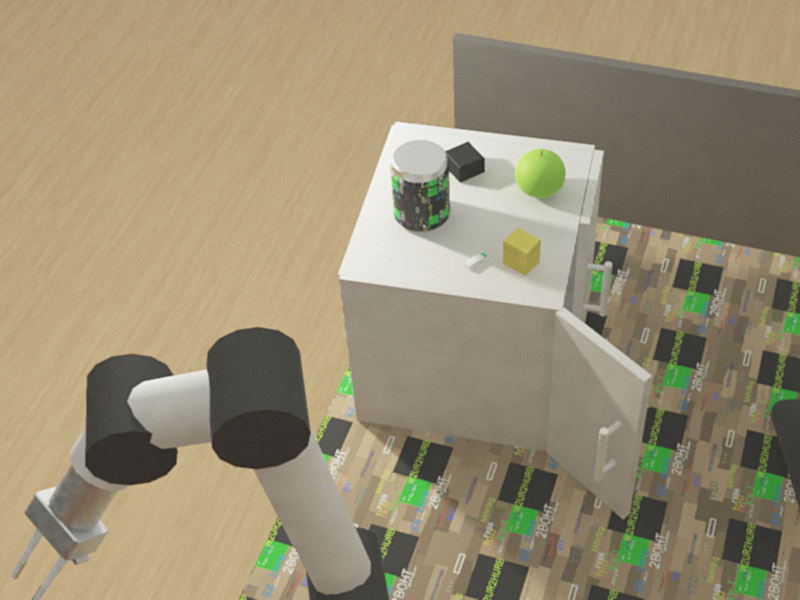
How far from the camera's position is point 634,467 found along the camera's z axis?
1.687 m

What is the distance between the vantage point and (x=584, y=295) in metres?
1.875

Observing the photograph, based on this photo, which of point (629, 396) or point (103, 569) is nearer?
point (629, 396)

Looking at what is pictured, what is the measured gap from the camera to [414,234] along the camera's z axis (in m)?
1.729

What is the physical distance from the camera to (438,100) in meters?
3.698

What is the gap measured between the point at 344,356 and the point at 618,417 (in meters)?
1.487

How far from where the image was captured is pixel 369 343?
1.769 metres

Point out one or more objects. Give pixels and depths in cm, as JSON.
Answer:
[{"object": "block", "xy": [465, 161], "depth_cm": 177.8}]

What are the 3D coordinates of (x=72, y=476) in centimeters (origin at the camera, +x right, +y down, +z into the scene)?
(-35.1, 18.9, 134.2)

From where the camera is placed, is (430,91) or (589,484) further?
(430,91)

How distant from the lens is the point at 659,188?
90.58 inches

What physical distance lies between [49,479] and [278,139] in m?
1.239

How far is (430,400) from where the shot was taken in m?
1.836

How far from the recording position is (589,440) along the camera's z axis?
1732 millimetres

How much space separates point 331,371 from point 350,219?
524 mm

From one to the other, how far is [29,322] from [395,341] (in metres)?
1.713

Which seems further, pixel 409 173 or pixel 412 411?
pixel 412 411

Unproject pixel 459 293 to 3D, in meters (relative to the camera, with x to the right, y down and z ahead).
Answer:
(0.079, -0.009, 1.651)
